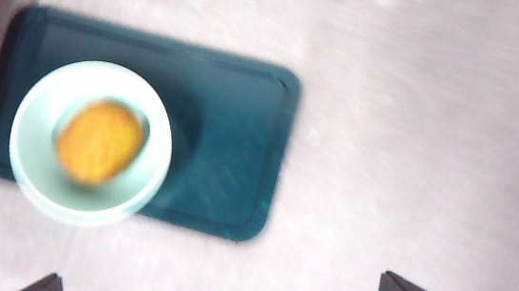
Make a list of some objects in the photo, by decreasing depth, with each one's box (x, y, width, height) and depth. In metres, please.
1. light green bowl: [10, 61, 162, 165], 0.341 m
2. orange fruit: [56, 101, 87, 85], 0.340 m

